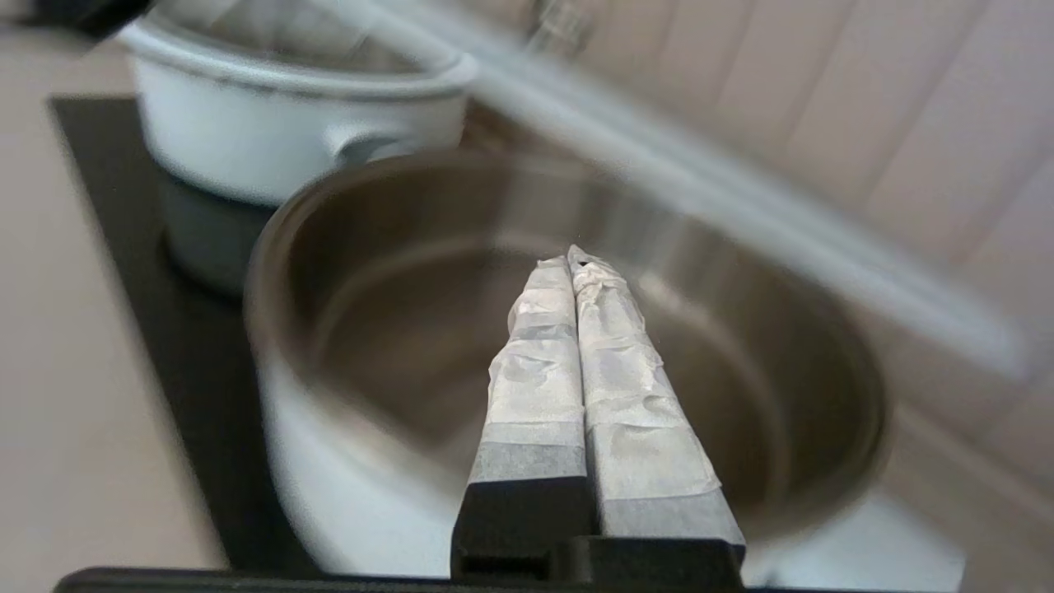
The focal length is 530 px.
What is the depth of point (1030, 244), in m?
0.331
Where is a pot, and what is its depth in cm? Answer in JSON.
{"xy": [272, 87], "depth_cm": 41.4}
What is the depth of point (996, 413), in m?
0.359
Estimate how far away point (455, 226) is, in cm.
41.0
